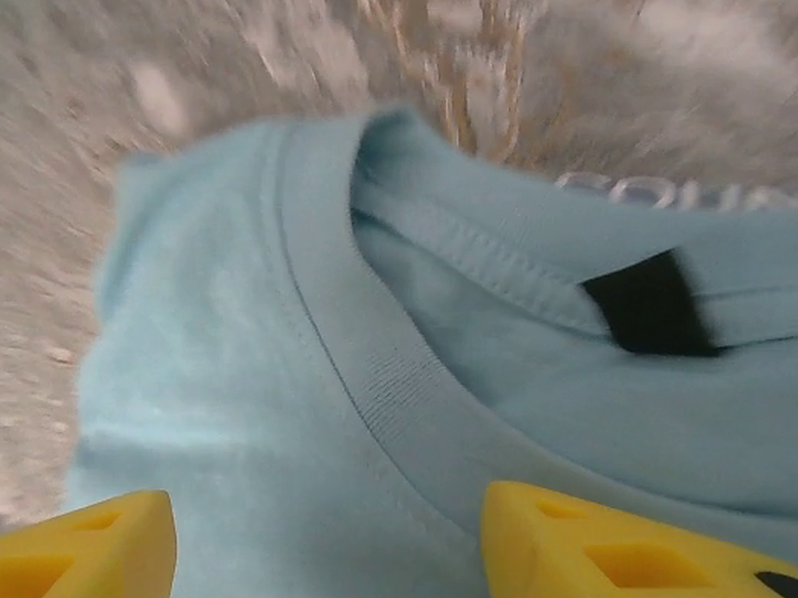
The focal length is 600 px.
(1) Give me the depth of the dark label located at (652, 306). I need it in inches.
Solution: 4.4
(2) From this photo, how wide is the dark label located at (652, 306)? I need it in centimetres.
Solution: 1.6
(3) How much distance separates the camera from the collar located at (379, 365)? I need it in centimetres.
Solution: 11.8
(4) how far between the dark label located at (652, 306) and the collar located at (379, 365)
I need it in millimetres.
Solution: 52
